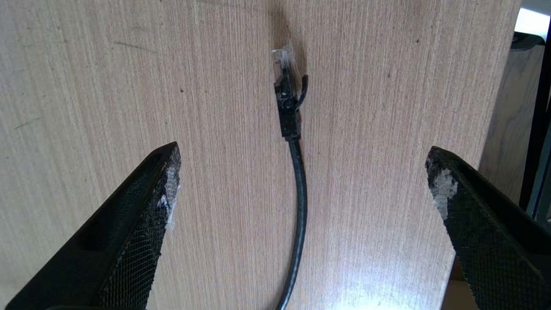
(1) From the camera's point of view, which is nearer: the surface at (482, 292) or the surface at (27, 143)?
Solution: surface at (482, 292)
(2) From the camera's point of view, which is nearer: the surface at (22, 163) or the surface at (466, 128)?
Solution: surface at (466, 128)
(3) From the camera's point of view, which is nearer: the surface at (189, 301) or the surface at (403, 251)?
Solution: surface at (403, 251)
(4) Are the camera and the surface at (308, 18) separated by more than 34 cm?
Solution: No.
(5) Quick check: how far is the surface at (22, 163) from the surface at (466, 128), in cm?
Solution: 23.9
